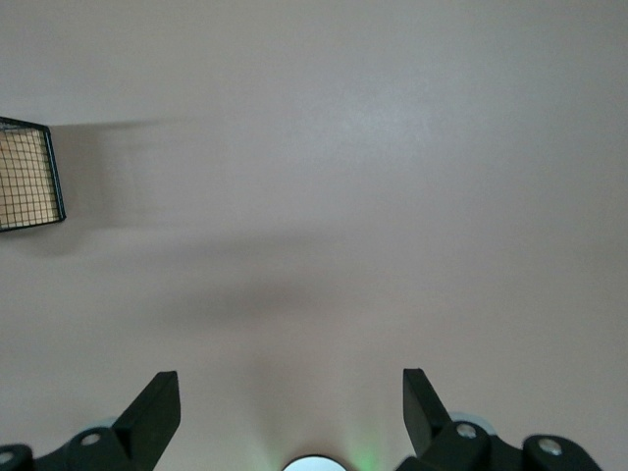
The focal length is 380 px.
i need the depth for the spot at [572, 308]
648 mm.

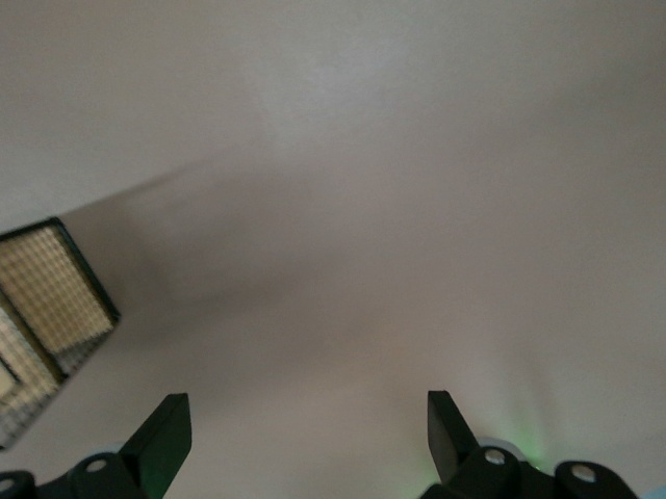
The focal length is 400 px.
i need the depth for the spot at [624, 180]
585 mm.

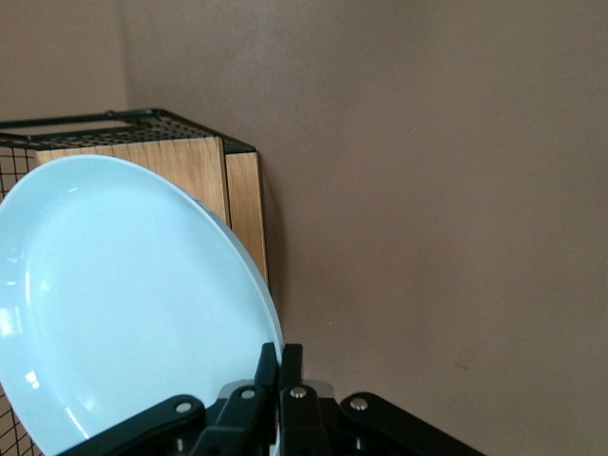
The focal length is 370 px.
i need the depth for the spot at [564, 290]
437 mm.

